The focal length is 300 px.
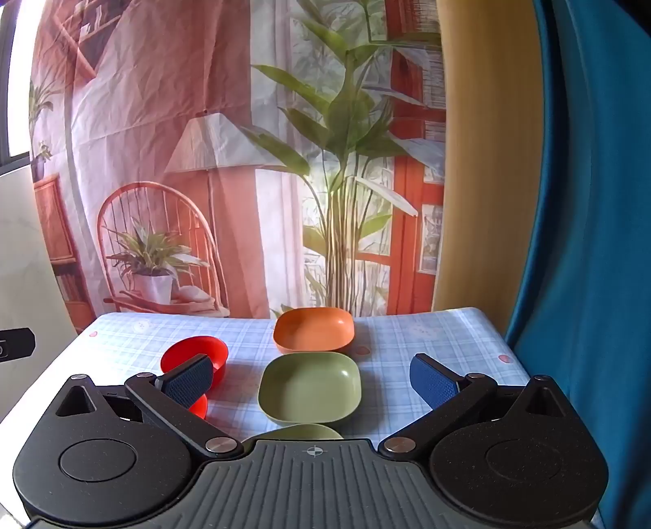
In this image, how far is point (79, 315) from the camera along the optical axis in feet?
2.924

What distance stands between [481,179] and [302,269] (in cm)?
45.8

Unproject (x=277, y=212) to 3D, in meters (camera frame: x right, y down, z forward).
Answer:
(-0.075, -0.154, 0.642)

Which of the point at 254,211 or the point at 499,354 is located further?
the point at 254,211

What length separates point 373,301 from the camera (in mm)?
693

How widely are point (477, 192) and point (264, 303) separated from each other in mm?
571

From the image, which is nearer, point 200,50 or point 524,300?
point 200,50

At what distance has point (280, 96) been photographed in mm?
525

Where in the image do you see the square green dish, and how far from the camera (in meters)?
[310, 385], 0.463 meters

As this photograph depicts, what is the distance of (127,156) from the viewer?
61.2 cm

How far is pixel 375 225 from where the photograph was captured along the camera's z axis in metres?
0.619

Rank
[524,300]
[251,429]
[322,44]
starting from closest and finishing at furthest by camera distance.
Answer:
[251,429] → [322,44] → [524,300]

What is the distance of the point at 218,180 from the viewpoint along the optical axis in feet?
2.037

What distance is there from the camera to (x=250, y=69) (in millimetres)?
502

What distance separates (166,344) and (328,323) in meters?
0.341

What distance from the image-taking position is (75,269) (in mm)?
801

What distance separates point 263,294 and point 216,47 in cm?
59.8

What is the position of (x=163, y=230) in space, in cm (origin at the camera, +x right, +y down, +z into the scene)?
(-37.4, -13.5, 69.1)
